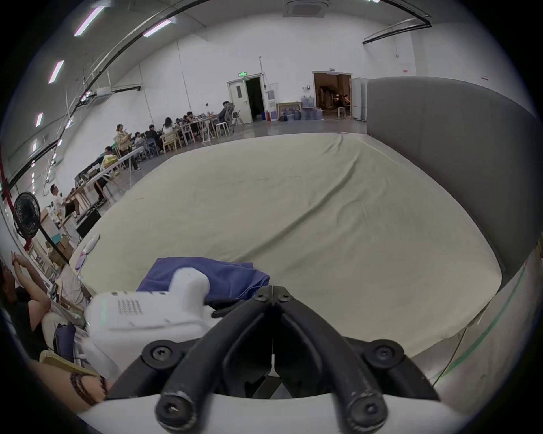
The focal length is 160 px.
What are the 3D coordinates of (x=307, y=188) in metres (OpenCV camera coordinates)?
(0.125, -0.100, 0.551)

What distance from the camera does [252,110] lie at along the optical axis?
6.190m

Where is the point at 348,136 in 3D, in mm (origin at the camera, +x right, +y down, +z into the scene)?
(633, -666, 1115)

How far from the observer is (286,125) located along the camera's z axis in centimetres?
492.4

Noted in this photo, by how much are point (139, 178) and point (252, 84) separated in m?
5.746

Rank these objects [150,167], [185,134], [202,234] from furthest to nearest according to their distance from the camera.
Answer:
[185,134]
[150,167]
[202,234]

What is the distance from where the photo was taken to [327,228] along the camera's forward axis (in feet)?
1.292

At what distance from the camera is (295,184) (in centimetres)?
58.4

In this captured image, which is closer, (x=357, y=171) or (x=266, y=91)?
(x=357, y=171)

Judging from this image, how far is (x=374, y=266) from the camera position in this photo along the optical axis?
0.946 feet

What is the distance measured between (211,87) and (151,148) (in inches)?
141.62

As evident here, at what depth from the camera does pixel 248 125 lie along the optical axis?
572.8 centimetres

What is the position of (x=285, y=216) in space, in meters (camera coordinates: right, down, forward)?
(0.039, -0.001, 0.451)

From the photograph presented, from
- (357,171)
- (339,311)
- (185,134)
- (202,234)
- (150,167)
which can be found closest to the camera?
(339,311)

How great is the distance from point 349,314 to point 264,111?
7.719m

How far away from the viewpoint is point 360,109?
4737mm

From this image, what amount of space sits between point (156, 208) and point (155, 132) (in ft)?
19.718

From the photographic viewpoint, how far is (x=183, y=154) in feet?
4.475

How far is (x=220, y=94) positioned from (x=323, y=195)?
7499 mm

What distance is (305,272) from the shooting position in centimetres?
31.0

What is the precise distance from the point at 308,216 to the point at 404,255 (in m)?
0.277

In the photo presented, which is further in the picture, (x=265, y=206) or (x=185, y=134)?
(x=185, y=134)

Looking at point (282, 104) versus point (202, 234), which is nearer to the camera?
point (202, 234)
